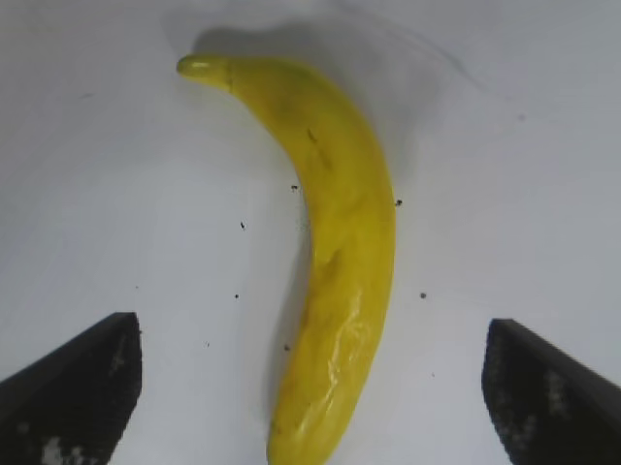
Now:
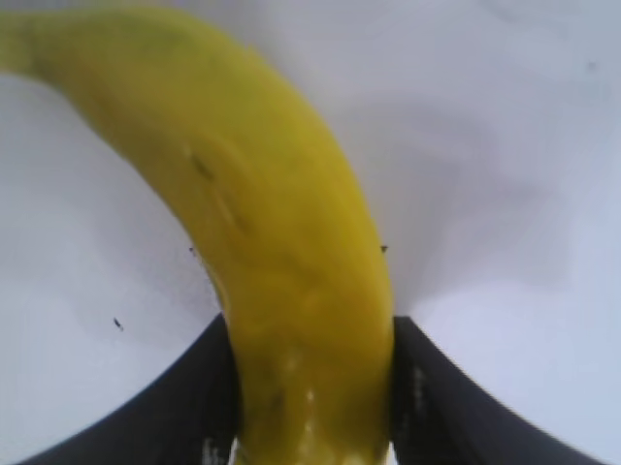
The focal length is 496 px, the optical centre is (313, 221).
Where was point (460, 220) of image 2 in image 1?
[440, 191]
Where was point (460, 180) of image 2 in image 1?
[443, 168]
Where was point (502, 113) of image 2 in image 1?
[469, 135]
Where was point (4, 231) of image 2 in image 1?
[189, 160]
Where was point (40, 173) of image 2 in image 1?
[215, 132]
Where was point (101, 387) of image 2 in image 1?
[223, 259]
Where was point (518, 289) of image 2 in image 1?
[468, 235]
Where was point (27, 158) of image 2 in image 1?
[210, 122]
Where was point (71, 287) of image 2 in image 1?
[218, 197]
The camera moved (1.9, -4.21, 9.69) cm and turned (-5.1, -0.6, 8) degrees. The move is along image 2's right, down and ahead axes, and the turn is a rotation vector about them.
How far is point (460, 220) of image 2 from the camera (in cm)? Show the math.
Match in image 1: (440, 191)
Lens distortion: small
Without the rotation = (440, 191) rotated by (5.1, 0.6, -8) degrees = (438, 128)
Parallax in y = 128 - 220 = -92 px
Pixels from centre = 128 - 221 = -93 px
Depth = (focal length * move down - pixels from centre * move ahead) / parallax = (496 * (-4.21) - (-93) * 9.69) / (-92) = (-2088.16 - (-901.17)) / (-92) = -1186.99 / (-92) = 12.9 cm
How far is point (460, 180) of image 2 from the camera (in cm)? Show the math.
Match in image 1: (443, 168)
Lens distortion: small
Without the rotation = (443, 168) rotated by (5.1, 0.6, -8) degrees = (439, 104)
Parallax in y = 104 - 180 = -76 px
Pixels from centre = 104 - 221 = -117 px
Depth = (focal length * move down - pixels from centre * move ahead) / parallax = (496 * (-4.21) - (-117) * 9.69) / (-76) = (-2088.16 - (-1133.73)) / (-76) = -954.43 / (-76) = 12.6 cm
